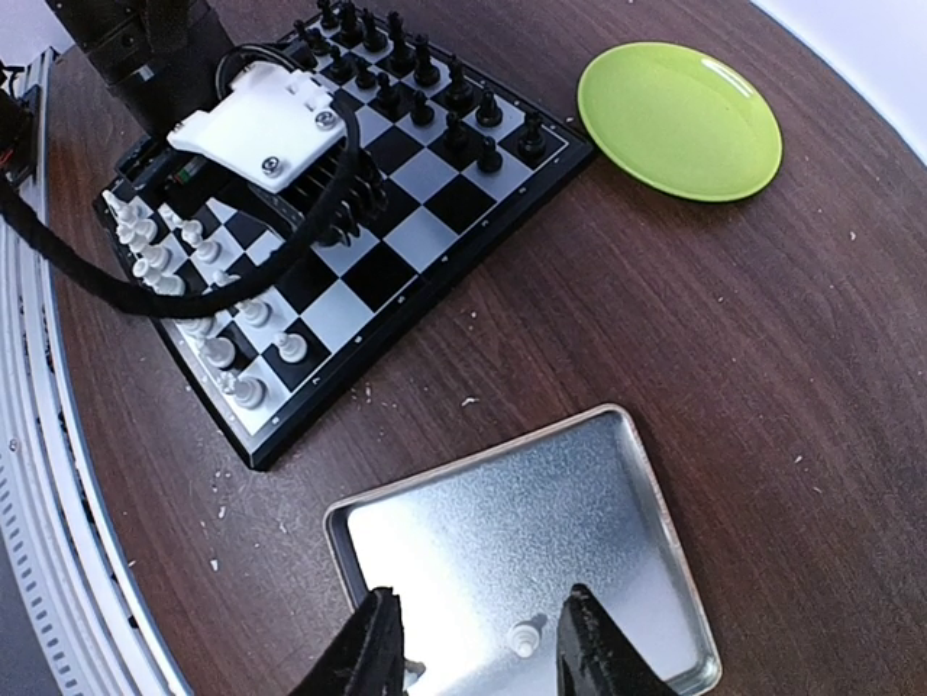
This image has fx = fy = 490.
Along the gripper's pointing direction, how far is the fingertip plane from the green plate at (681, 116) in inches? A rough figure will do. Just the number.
11
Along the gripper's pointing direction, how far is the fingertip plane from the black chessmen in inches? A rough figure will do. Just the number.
12
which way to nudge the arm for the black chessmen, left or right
left
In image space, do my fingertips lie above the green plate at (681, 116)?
no
